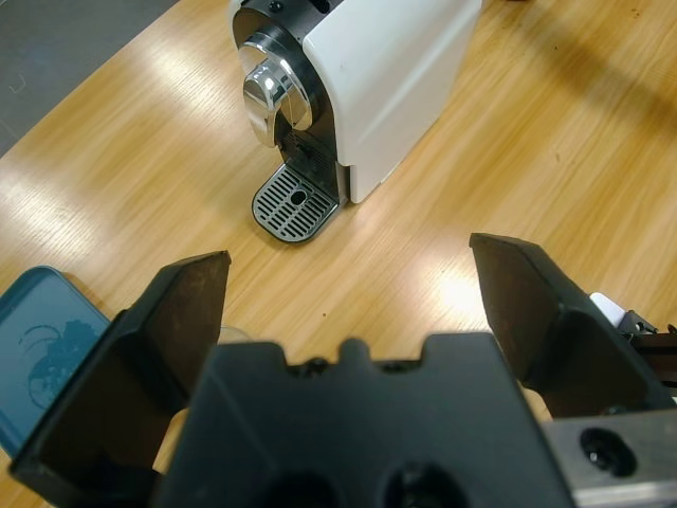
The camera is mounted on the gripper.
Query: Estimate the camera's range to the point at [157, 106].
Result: 41.4cm from the camera.
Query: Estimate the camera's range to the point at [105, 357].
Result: 6.7cm from the camera.
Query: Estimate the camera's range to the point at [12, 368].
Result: 34.2cm from the camera.
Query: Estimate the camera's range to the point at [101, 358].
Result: 6.6cm from the camera.
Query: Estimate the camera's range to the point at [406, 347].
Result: 34.6cm from the camera.
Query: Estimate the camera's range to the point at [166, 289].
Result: 8.4cm from the camera.
